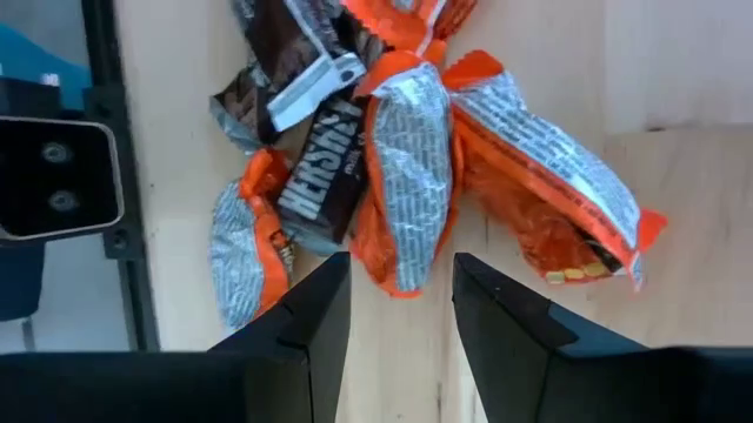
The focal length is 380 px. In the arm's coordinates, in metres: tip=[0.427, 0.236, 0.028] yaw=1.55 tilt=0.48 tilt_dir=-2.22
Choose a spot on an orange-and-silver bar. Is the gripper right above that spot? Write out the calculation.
Orange-and-silver bar: pixel (406, 189)
Spot straight below the gripper: (415, 270)
Error right in the image ≈ -0.001 m
Error up in the image ≈ 0.024 m
Image right, in the arm's axes = (cos(yaw), sin(yaw)) = (cos(1.55), sin(1.55)) = (0.021, 1.000)
Image up, in the arm's axes = (-sin(yaw), cos(yaw)) = (-1.000, 0.021)
Move = error right × image right + error up × image up = -0.001 × (0.021, 1.000) + 0.024 × (-1.000, 0.021) = (-0.024, 0.000) m
Target = tip + move = (0.427, 0.236) + (-0.024, 0.000) = (0.403, 0.236) m
Distance to move = √((-0.024)² + 0.000²) = 0.024 m
Lined up (within 0.02 m)? 0.024 ≥ 0.02, so no
